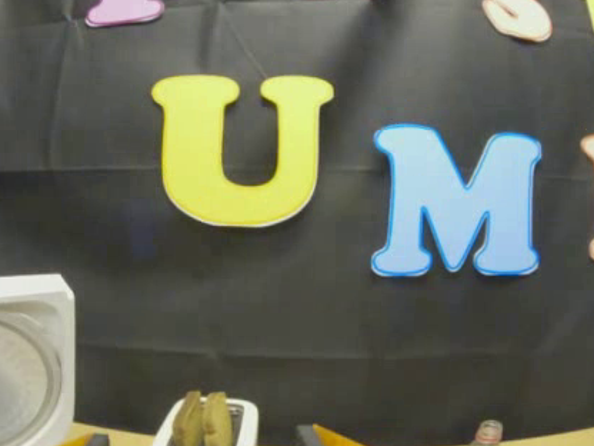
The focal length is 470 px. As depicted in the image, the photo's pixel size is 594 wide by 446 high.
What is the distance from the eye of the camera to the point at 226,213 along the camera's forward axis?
921mm

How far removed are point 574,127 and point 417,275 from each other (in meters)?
0.560

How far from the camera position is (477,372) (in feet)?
3.058

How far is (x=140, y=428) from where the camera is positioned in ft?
3.076

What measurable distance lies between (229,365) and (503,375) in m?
0.636

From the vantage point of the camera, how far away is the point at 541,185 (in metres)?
0.924

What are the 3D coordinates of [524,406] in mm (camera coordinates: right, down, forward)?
(579, 481, 928)

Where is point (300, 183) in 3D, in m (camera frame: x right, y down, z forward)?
(0.009, -0.091, 0.929)

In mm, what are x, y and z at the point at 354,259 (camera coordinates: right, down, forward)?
(121, 84, 934)

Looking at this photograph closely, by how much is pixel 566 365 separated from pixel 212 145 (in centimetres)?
101.3

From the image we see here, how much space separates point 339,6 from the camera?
932 millimetres

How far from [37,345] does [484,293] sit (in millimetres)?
861

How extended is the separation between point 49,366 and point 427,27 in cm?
103.3

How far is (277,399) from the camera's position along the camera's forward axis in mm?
940

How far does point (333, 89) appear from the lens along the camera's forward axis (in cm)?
93.5

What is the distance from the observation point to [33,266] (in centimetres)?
89.7

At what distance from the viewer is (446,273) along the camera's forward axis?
0.931m

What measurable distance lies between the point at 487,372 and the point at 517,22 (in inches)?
36.35
